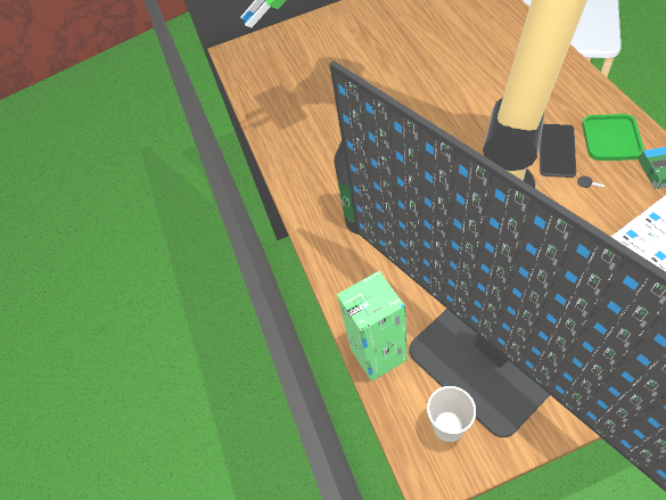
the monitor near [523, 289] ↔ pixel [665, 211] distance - 20.3 in
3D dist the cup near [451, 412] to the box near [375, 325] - 9.3 in
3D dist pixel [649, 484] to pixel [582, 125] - 45.0 in
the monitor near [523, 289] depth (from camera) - 26.7 in
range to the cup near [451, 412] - 35.1 in
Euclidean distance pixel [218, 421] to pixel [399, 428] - 46.4 in
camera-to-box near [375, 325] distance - 30.6 in
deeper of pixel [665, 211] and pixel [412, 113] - Pixel [665, 211]
